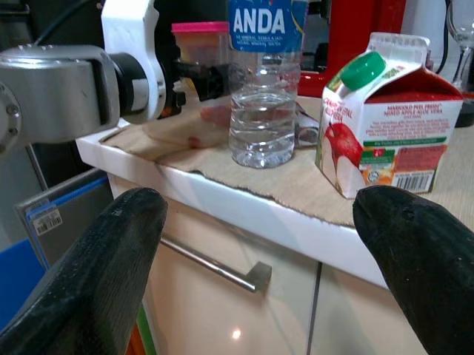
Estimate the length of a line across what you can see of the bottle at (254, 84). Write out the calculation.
Physical span ≈ 5.7 cm
Endpoints: (229, 84), (297, 84)
Span in pixels = 297 - 229 = 68 px
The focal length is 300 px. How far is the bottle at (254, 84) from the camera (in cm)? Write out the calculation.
Depth = focal length * physical span / span in pixels = 300 * 5.7 / 68 = 25.1 cm
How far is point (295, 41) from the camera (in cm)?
22.2
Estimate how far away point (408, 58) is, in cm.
18.2
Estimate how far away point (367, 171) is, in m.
0.205
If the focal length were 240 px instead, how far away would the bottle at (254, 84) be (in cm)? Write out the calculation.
Depth = focal length * physical span / span in pixels = 240 * 5.7 / 68 = 20.1 cm
